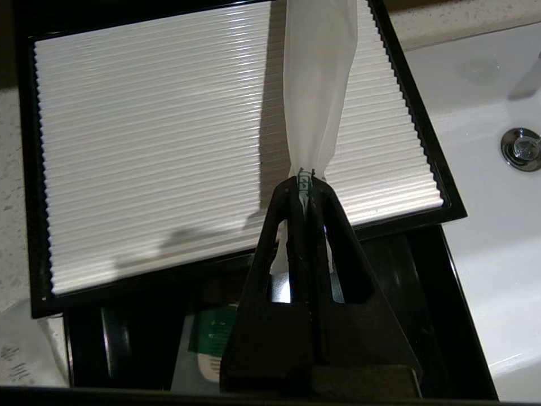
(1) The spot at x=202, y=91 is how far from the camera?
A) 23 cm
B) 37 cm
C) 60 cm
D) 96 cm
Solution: A
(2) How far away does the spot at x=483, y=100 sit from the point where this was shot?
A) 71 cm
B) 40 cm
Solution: B
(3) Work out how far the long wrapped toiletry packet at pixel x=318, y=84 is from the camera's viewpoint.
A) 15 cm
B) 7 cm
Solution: A
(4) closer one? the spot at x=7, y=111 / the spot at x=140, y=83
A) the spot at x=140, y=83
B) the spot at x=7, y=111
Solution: A
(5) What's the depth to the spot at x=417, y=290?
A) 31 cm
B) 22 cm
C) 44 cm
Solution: B
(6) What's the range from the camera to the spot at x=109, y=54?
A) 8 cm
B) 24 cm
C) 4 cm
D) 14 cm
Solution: B
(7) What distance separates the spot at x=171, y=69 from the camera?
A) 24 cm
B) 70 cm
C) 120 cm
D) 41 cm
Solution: A
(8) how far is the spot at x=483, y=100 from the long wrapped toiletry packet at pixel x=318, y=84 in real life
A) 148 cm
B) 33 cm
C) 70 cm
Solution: B
